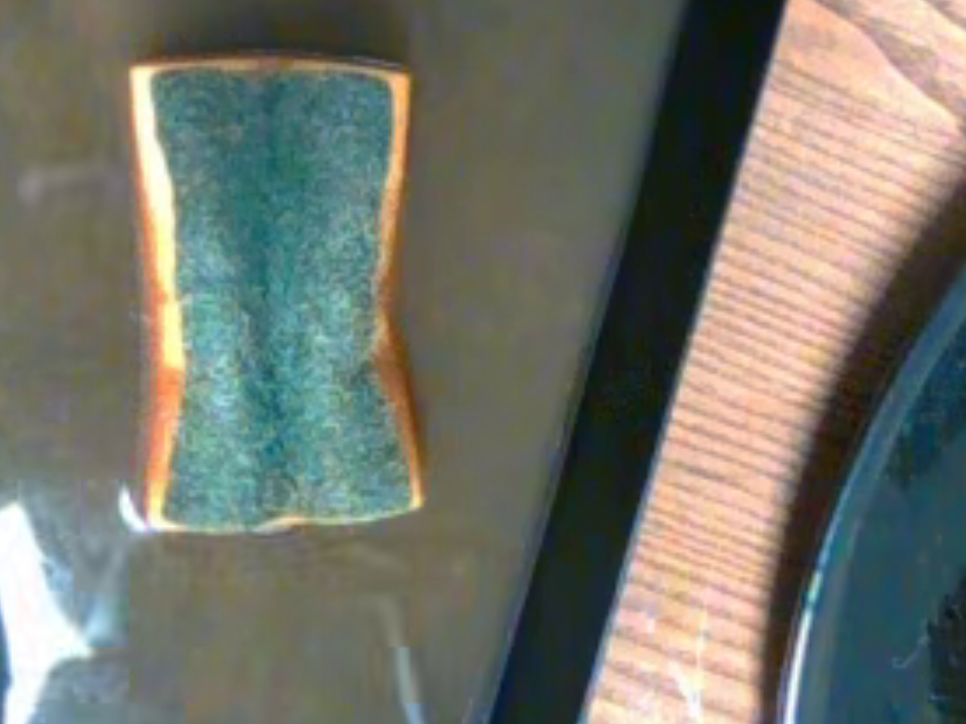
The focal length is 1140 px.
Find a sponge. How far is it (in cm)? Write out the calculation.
Position in the image: (278, 295)
Endpoints: (274, 57), (278, 529)
Size in the image = sqrt((278 - 274)^2 + (529 - 57)^2) = 472 px
Real size: about 9.5 cm
Distance from the camera = focal length * real size / size in the image = 1140 * 9.5 / 472 = 22.9 cm
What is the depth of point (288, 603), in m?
0.247
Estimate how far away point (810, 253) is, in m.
0.268
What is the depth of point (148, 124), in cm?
21.4
